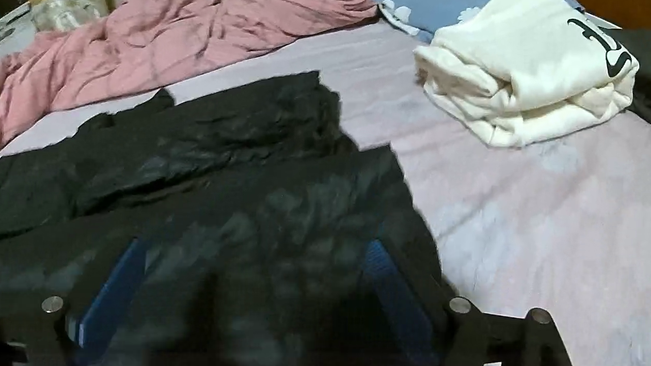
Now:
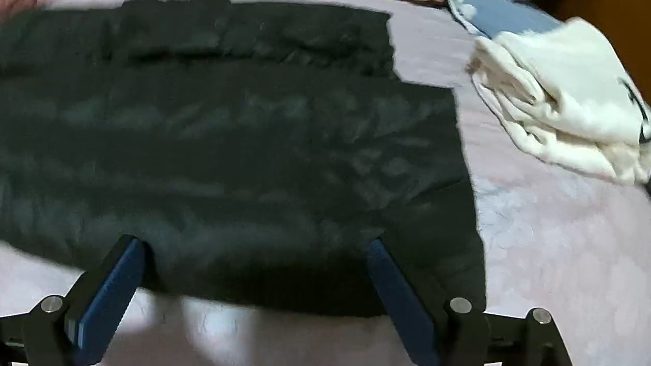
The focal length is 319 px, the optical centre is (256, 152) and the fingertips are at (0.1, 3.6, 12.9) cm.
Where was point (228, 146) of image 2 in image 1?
[189, 286]
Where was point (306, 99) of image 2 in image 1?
[247, 214]
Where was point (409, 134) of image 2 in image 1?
[354, 212]
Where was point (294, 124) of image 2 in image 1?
[242, 243]
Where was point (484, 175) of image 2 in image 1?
[456, 198]
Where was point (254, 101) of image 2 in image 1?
[203, 233]
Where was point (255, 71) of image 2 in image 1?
[199, 195]
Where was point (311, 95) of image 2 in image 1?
[251, 208]
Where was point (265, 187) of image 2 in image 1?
[229, 318]
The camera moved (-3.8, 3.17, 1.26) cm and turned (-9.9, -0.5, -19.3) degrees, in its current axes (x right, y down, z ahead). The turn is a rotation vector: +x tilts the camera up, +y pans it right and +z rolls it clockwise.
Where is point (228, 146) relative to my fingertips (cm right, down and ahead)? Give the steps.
Match in image 1: (189, 286)
Lens distortion: too large to triangulate
Depth ≈ 15.5 cm
Right of the camera = (x − centre x) × depth / focal length = (228 − 256) × 15.5 / 319 = -1.4 cm
Down from the camera = (y − centre y) × depth / focal length = (146 − 152) × 15.5 / 319 = -0.3 cm
Offset = (right, down, depth) − fingertips = (-1.4, -0.3, 15.5) − (0.1, 3.6, 12.9) = (-1.5, -3.9, 2.6) cm
Between the fingers? no
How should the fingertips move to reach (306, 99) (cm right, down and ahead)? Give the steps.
Match in image 1: (247, 214)
Lens distortion: small
Corrected for the turn = (247, 214) rotated by (9.9, 0.5, 19.3) degrees = (239, 153)
Parallax in x = 239 − 306 = -67 px
Pixels from centre = 239 − 256 = -17 px
Depth = (focal length × move right − pixels from centre × move ahead) / parallax = (319 × (-3.8) − (-17) × 1.26) / (-67) = (-1212.2 − (-21.42)) / (-67) = -1190.78 / (-67) = 17.8 cm
Right of the camera = (x − centre x) × depth / focal length = (306 − 256) × 17.8 / 319 = 2.8 cm
Down from the camera = (y − centre y) × depth / focal length = (99 − 152) × 17.8 / 319 = -3.0 cm
Offset = (right, down, depth) − fingertips = (2.8, -3.0, 17.8) − (0.1, 3.6, 12.9) = (2.7, -6.6, 4.9) cm
Between the fingers? no
